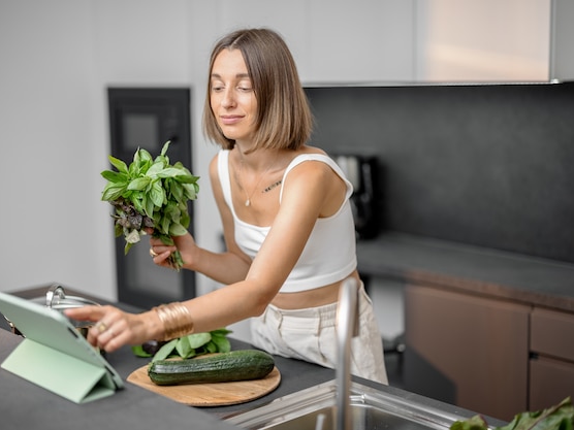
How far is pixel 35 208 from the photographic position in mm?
4672

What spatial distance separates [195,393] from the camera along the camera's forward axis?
180 cm

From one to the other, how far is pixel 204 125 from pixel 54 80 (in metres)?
2.76

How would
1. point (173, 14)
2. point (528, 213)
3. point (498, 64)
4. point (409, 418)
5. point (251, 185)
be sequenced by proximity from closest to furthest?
1. point (409, 418)
2. point (251, 185)
3. point (498, 64)
4. point (528, 213)
5. point (173, 14)

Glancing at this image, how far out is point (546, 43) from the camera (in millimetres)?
2759

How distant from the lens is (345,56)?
3416mm

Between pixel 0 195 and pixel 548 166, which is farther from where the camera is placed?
pixel 0 195

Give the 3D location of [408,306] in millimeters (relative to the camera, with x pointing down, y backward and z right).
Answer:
(360, -3337, 475)

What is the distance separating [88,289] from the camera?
4.96 m

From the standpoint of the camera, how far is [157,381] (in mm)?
1834

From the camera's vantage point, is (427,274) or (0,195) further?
(0,195)

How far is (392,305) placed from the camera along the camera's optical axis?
3896mm

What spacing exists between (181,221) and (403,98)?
6.81 feet

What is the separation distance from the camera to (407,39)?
3194 millimetres

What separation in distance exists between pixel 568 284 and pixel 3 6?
318cm

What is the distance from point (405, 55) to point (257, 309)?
1.75 metres

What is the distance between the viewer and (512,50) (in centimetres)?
286

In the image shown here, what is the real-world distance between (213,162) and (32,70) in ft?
8.53

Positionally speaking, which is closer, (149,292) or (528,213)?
(528,213)

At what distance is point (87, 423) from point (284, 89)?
41.6 inches

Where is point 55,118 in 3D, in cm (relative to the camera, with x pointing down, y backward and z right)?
(-54, -472, -129)

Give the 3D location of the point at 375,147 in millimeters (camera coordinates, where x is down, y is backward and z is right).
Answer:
(-311, -3944, 408)

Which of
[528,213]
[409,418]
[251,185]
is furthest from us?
[528,213]
